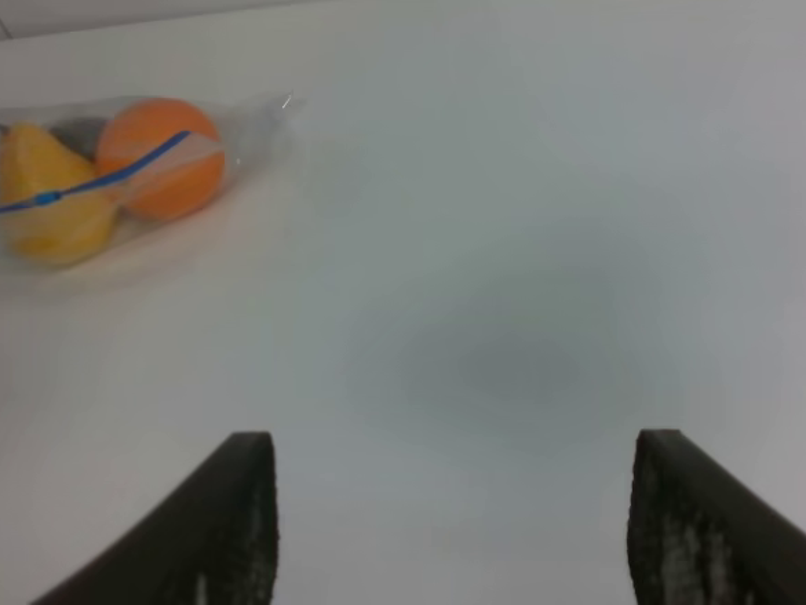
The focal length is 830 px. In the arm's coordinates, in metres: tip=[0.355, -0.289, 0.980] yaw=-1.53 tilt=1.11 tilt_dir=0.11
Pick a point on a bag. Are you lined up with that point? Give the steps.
Bag: at (115, 185)
Spot straight below the gripper: below the image
Gap right in the image ≈ -0.215 m
Gap up in the image ≈ 0.314 m
Image right, in the arm's axes = (cos(yaw), sin(yaw)) = (cos(-1.53), sin(-1.53)) = (0.041, -0.999)
Image up, in the arm's axes = (-sin(yaw), cos(yaw)) = (0.999, 0.041)
Move = gap right × image right + gap up × image up = -0.215 × (0.041, -0.999) + 0.314 × (0.999, 0.041) = (0.305, 0.228) m
New position = tip + move = (0.355, -0.289) + (0.305, 0.228) = (0.660, -0.061) m
Distance to move = √(0.305² + 0.228²) = 0.381 m
Lined up (within 0.02 m)? 0.381 ≥ 0.02, so no
